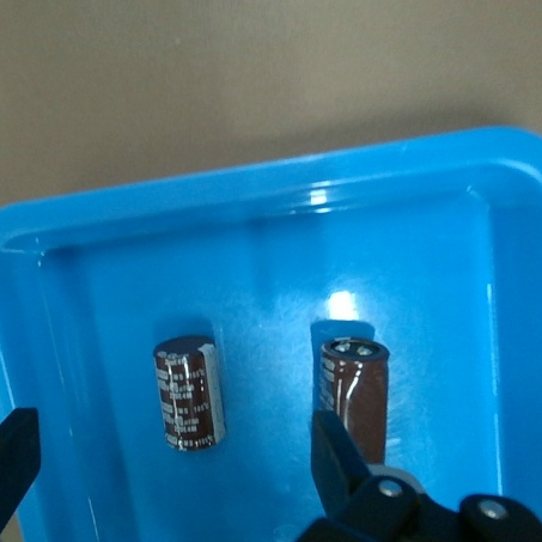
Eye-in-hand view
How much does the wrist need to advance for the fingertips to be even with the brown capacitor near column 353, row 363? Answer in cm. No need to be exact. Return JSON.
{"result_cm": 4}
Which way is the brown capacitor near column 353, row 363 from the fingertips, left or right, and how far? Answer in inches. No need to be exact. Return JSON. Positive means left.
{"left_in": -3}
